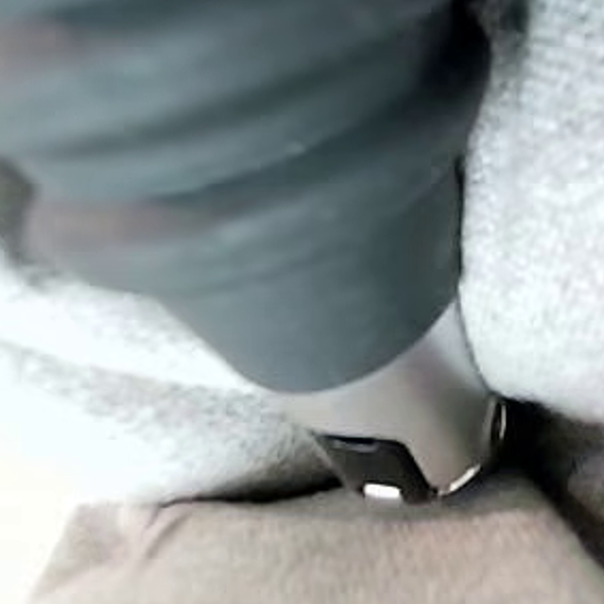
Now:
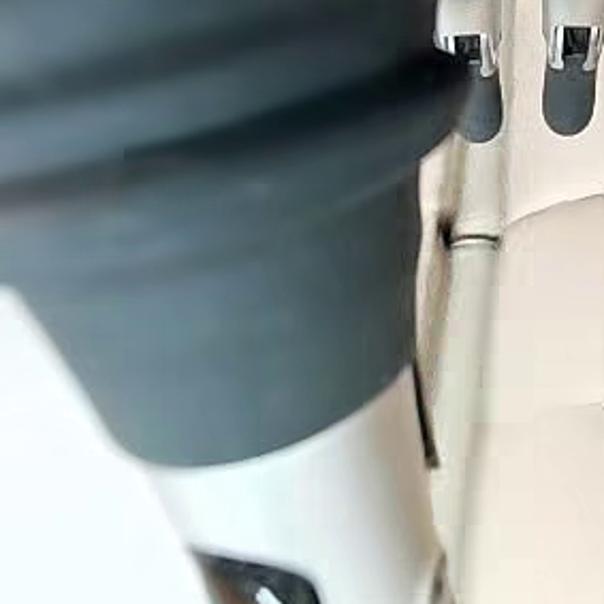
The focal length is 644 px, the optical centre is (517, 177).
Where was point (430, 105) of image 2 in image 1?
on the gripper
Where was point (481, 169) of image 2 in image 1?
out of view
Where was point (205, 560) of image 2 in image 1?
on the gripper
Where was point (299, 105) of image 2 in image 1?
on the gripper
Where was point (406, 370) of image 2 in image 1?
on the gripper
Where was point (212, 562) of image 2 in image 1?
on the gripper
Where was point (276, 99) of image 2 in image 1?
on the gripper
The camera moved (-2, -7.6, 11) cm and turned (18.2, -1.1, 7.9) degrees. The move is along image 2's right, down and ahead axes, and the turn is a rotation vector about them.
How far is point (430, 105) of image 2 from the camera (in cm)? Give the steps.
Match in image 1: it moves with the camera, so can't triangulate
Depth ~ 6.2 cm
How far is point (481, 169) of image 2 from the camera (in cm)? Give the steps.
Match in image 1: out of view, so can't triangulate
Depth ~ 77.4 cm
